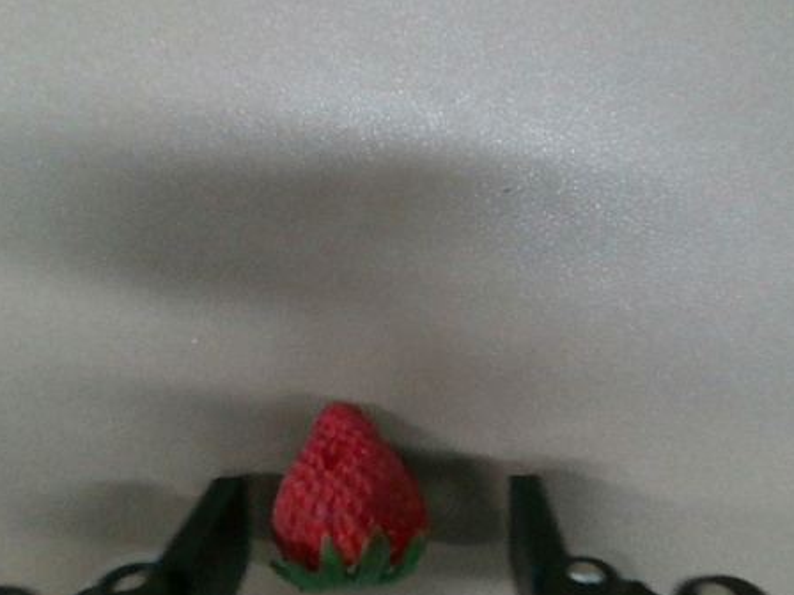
Quick check: width of the strawberry in centimetres?
3.0
So how far away from us is the strawberry in this picture in centimetres?
13.1
